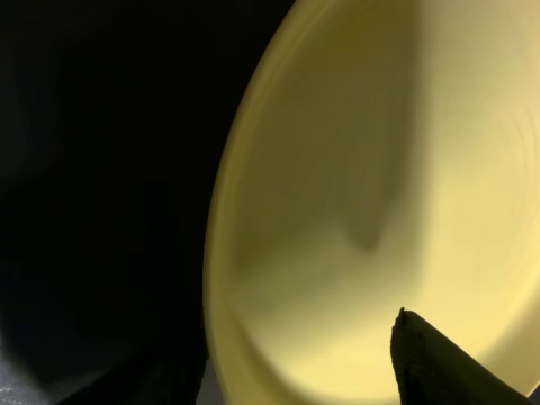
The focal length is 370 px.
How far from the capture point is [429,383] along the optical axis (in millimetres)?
64

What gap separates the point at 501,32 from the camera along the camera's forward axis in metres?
0.110

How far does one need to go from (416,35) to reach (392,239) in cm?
6.0

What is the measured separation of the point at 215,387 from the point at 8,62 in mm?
90

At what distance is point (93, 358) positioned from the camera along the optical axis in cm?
8.7

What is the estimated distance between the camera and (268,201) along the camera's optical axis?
0.093 metres

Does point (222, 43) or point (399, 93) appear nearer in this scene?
point (222, 43)

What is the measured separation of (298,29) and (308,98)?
0.016 m

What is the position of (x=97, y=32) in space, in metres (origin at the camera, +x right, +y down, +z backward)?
(-0.032, -0.032, -0.070)

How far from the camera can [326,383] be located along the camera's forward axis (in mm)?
117

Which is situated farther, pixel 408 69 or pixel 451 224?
pixel 451 224

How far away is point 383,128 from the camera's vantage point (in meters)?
0.101

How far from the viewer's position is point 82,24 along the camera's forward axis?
0.227 ft

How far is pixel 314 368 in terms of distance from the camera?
0.374 feet

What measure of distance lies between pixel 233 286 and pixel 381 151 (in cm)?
5.6

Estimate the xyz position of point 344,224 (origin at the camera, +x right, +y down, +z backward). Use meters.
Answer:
(0.022, 0.006, -0.104)

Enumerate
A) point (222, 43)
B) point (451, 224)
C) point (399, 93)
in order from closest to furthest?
point (222, 43) → point (399, 93) → point (451, 224)
